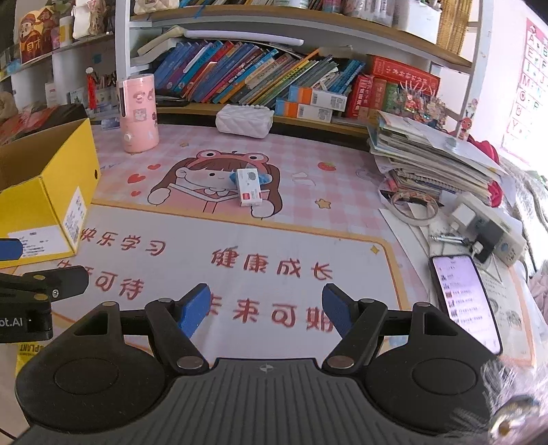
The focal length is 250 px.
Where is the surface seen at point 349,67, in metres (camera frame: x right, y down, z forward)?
(0.223, -0.422, 0.553)

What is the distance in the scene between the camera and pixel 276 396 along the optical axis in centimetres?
4.5

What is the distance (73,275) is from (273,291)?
0.189m

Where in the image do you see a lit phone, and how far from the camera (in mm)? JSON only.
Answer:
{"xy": [464, 301], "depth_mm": 230}

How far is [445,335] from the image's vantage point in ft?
0.210

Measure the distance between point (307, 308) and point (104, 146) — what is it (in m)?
0.571

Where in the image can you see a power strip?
[486,226]

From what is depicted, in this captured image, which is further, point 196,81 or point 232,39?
point 196,81

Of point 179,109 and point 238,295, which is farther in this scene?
point 179,109

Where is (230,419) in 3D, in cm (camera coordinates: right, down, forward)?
(-0.7, 3.7, 3.9)

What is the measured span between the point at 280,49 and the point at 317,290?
0.593 meters

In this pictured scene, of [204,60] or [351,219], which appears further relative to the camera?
[204,60]

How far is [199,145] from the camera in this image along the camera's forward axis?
1.706 ft

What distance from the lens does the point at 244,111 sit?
1.791 feet

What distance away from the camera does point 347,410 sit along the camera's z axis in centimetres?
4.1

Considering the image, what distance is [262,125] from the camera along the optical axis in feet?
1.747

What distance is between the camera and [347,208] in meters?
0.386

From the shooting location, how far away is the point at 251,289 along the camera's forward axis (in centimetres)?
25.8

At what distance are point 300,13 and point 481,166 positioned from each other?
50.0 centimetres
